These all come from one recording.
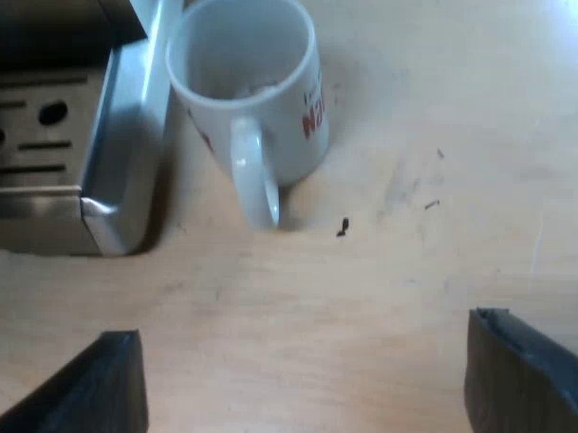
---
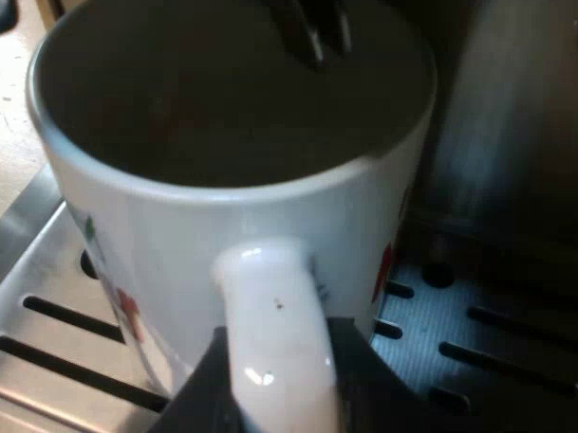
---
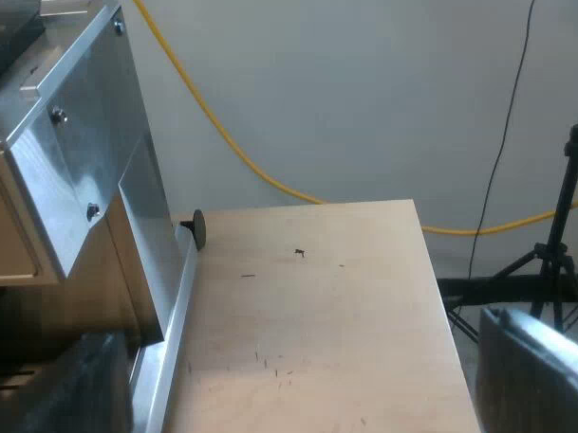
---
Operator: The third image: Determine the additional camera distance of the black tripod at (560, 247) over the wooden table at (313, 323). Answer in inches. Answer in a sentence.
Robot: Measured from the camera, the black tripod at (560, 247) sits behind the wooden table at (313, 323) by 21.6 inches.
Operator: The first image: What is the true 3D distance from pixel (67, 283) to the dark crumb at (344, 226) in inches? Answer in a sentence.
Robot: The Euclidean distance from pixel (67, 283) to the dark crumb at (344, 226) measures 7.0 inches.
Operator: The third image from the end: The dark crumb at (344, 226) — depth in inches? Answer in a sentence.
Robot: The camera is separated from the dark crumb at (344, 226) by 14.1 inches.
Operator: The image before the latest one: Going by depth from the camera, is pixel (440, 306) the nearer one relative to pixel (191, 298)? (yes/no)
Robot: no
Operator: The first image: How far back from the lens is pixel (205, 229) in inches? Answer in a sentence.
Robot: From where the picture was taken, pixel (205, 229) is about 14.6 inches away.
